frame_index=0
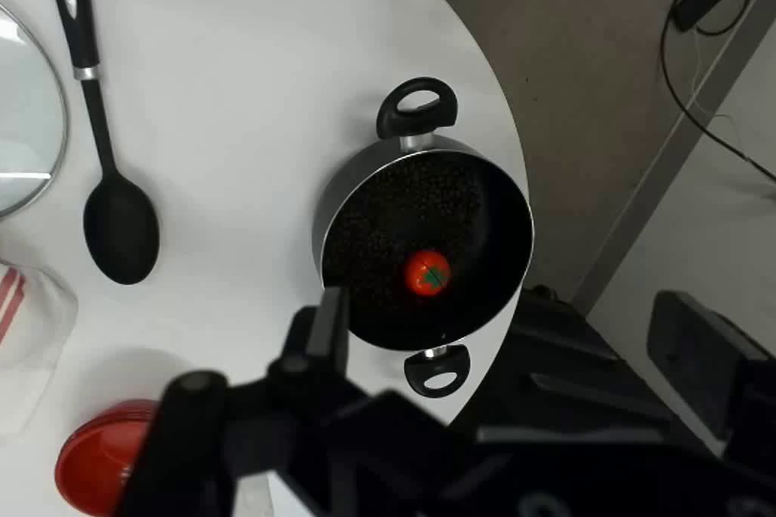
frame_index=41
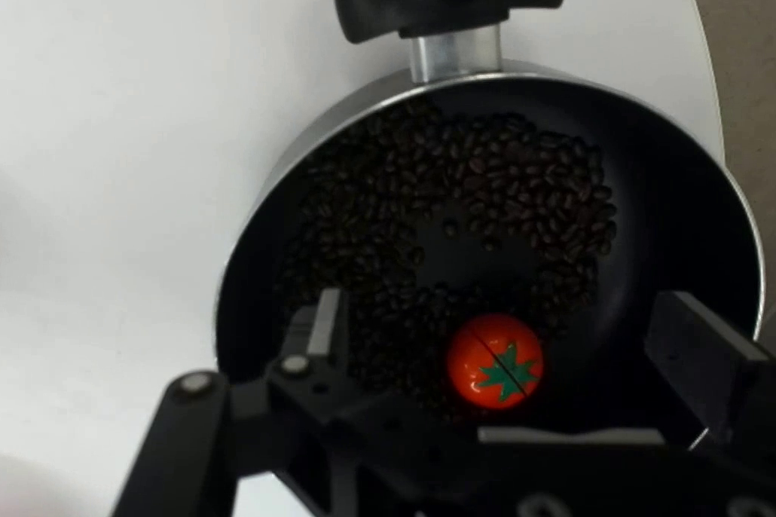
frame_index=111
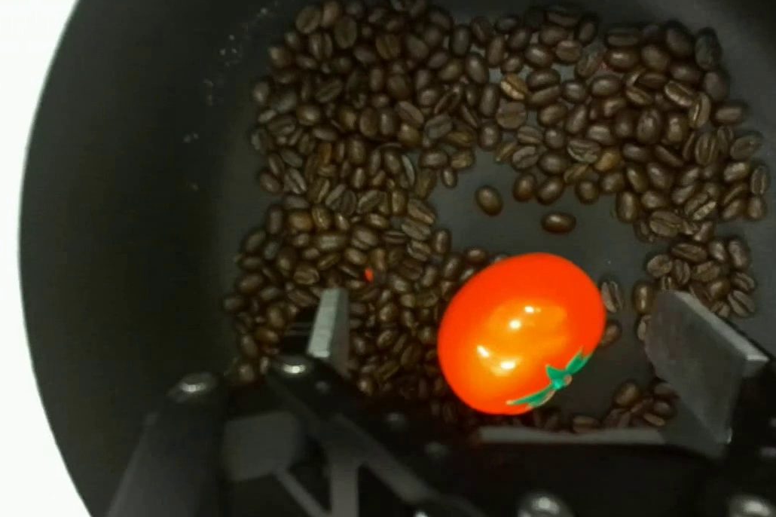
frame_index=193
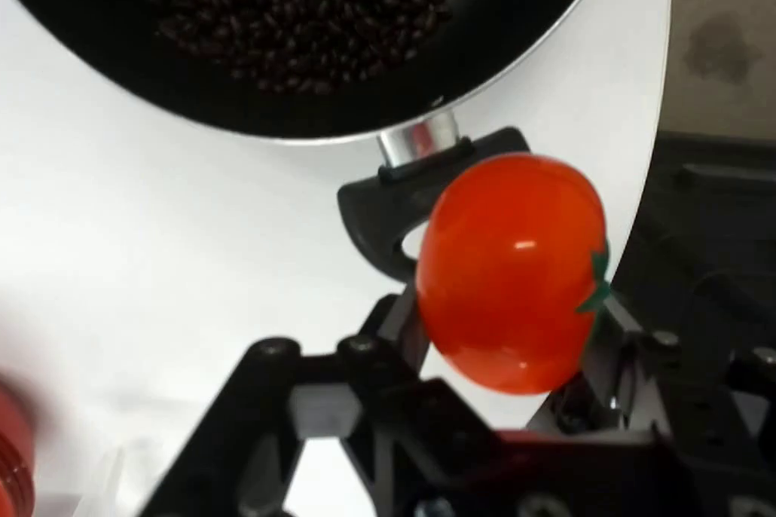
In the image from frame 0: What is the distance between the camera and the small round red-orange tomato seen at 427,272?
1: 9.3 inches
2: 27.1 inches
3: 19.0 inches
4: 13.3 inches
2
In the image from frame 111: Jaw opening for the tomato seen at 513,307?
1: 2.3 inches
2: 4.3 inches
1
